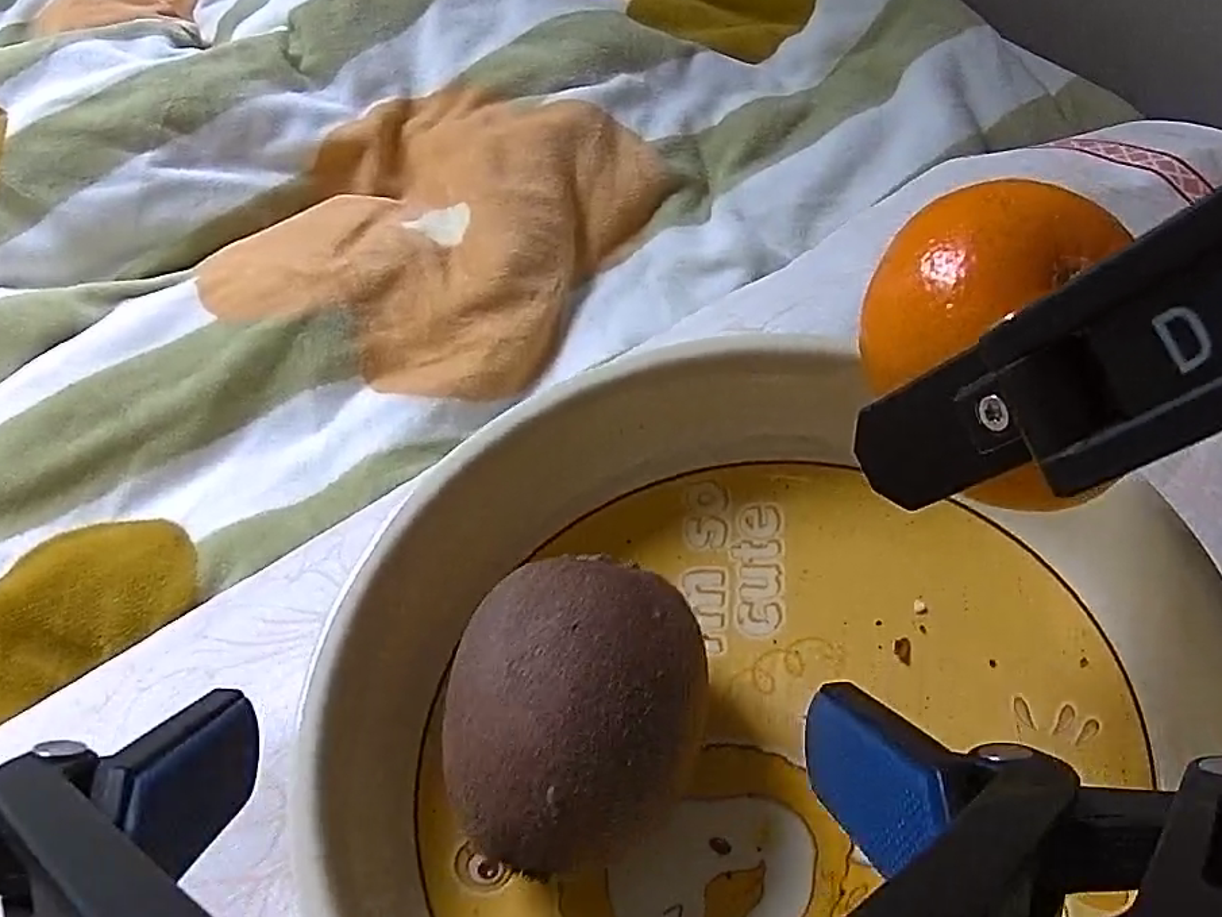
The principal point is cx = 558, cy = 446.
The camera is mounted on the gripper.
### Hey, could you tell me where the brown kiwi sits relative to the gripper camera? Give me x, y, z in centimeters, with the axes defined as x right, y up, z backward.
(0.7, -4.5, -17.2)

